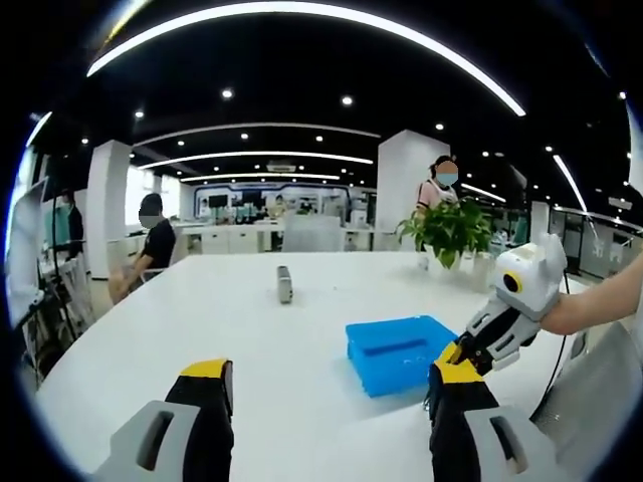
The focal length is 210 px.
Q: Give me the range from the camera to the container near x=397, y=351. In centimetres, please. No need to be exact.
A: ~33 centimetres
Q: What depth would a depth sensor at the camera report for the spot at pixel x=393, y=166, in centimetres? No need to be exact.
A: ~318 centimetres
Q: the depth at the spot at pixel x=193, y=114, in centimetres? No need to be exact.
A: ~221 centimetres
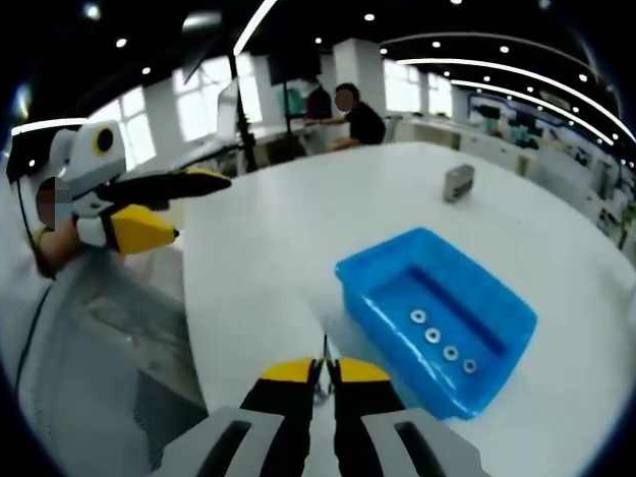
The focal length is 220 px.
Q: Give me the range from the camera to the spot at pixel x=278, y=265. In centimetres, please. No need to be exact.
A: ~28 centimetres
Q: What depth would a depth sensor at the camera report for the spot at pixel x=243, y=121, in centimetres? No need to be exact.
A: ~77 centimetres
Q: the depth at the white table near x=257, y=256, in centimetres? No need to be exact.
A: ~30 centimetres
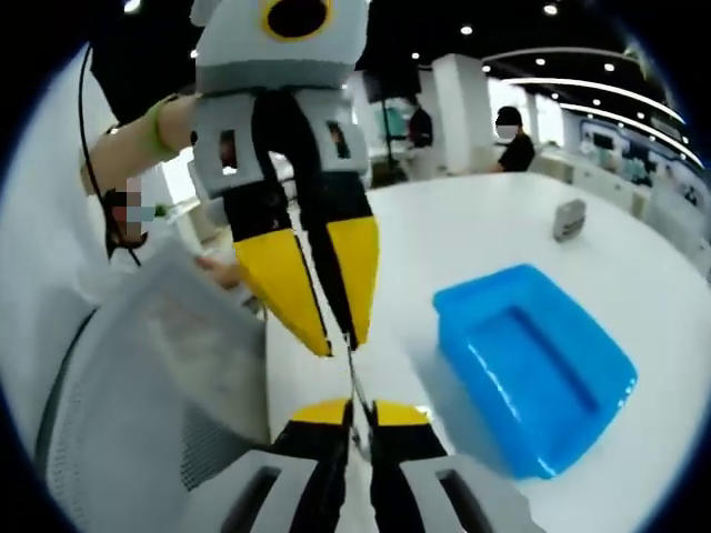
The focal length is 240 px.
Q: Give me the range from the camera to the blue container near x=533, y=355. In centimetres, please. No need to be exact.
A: ~17 centimetres
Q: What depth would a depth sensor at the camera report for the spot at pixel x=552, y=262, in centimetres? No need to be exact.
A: ~27 centimetres
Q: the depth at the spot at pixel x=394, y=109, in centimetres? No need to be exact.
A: ~137 centimetres
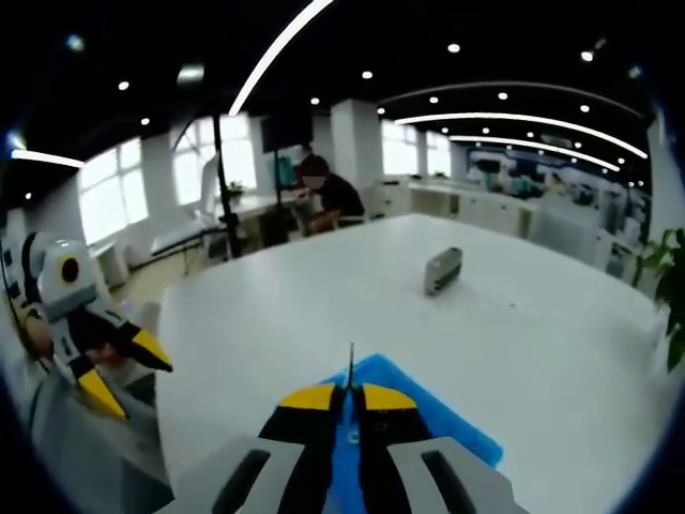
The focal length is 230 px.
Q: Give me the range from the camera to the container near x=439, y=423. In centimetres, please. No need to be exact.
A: ~16 centimetres
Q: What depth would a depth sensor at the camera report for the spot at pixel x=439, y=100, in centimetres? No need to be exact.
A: ~313 centimetres
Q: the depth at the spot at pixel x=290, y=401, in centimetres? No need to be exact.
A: ~8 centimetres
